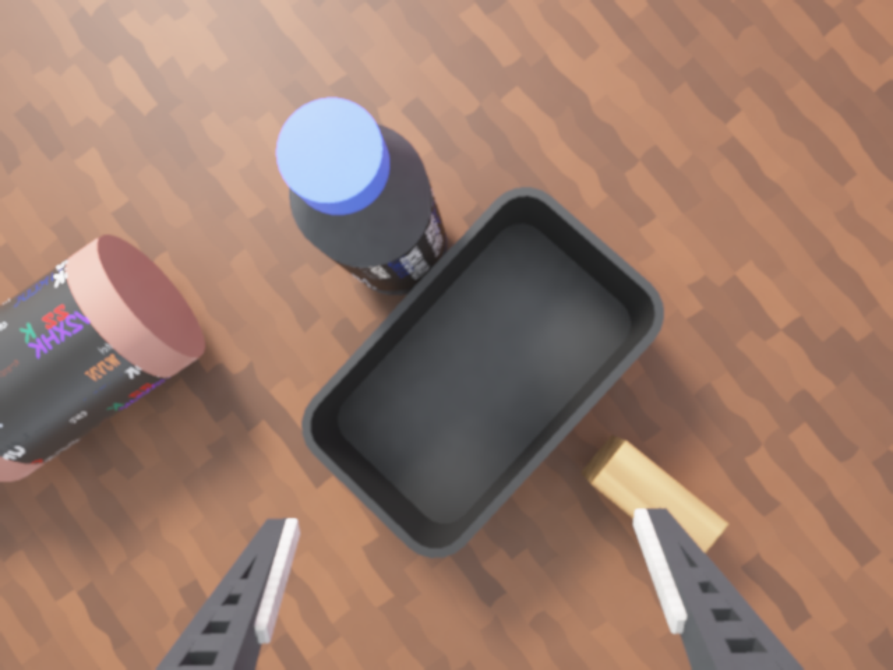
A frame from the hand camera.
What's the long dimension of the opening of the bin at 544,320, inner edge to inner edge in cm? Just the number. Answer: 13.1
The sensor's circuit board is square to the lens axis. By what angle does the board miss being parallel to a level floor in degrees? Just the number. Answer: 6
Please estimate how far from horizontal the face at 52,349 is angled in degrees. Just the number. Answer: 13
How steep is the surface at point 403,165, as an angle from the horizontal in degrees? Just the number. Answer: 67
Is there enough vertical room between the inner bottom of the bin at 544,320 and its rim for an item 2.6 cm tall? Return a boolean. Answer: True
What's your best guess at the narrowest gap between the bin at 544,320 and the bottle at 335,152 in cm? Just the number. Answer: 0.5
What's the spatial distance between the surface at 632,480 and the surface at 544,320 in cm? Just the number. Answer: 8.1
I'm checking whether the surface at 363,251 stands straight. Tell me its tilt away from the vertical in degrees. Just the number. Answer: 23
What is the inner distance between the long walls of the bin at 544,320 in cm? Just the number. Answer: 7.5
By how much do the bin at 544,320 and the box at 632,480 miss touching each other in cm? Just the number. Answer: 2.1
